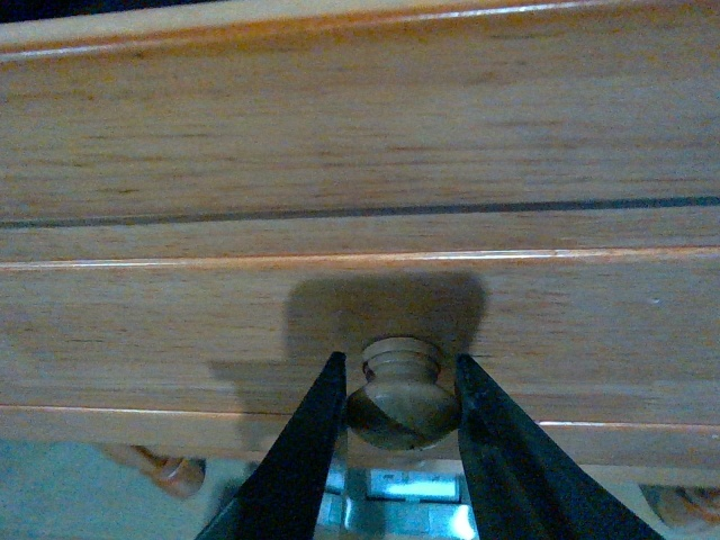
Question: How much distance separates the camera from point (161, 272)?
A) 86 mm B) 830 mm C) 183 mm D) 390 mm
Answer: A

Question: How much distance separates the camera from point (114, 287)?
A) 46 mm B) 91 mm
Answer: B

Question: How much distance separates the camera from point (315, 124)?
A) 113 mm B) 60 mm
Answer: B

Question: How much distance separates the camera from point (36, 210)?
A) 76 mm B) 38 mm
Answer: A

Question: How much distance separates the camera from point (302, 170)?
A) 66 mm B) 33 mm C) 130 mm
Answer: A

